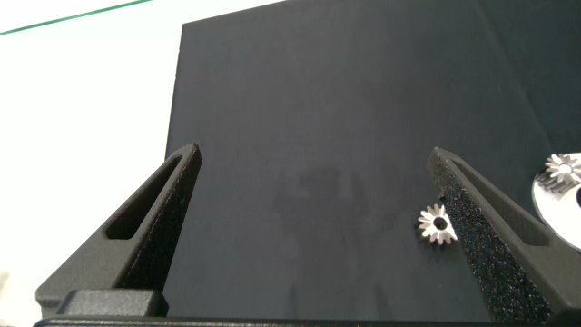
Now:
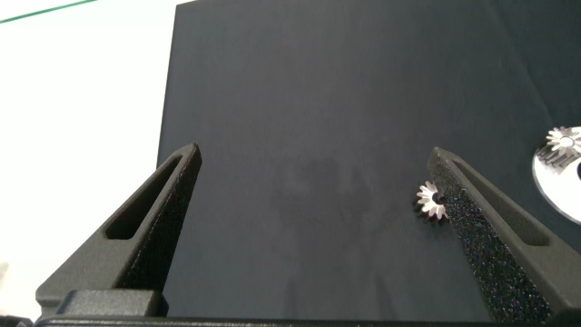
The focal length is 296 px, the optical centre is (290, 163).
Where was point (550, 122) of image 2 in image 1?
[549, 147]
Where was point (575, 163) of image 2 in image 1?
[574, 190]
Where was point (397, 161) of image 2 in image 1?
[398, 184]
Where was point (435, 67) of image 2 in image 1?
[436, 90]
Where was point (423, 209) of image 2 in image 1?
[424, 233]
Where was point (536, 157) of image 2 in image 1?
[536, 182]
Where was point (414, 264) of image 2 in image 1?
[415, 289]
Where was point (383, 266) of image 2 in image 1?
[385, 290]
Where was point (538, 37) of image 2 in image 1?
[537, 62]
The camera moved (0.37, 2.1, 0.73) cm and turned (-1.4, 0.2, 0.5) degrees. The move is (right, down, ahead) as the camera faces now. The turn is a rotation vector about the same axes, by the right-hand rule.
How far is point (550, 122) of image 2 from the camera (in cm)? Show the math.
Match in image 1: (549, 147)
Lens distortion: small
Corrected for the turn = (549, 147) rotated by (1.4, -0.2, -0.5) degrees = (547, 138)
Disparity in y = 138 − 122 = 16 px
Pixels from centre = 138 − 163 = -25 px
Depth = (focal length × move down − pixels from centre × move ahead) ÷ disparity = (296 × 2.1 − (-25) × 0.73) ÷ 16 = (621.6 − (-18.25)) ÷ 16 = 639.85 ÷ 16 = 40.0 cm
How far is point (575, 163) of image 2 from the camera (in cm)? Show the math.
Match in image 1: (574, 190)
Lens distortion: small
Corrected for the turn = (574, 190) rotated by (1.4, -0.2, -0.5) degrees = (572, 180)
Disparity in y = 180 − 163 = 17 px
Pixels from centre = 180 − 163 = 17 px
Depth = (focal length × move down − pixels from centre × move ahead) ÷ disparity = (296 × 2.1 − 17 × 0.73) ÷ 17 = (621.6 − 12.41) ÷ 17 = 609.19 ÷ 17 = 35.8 cm
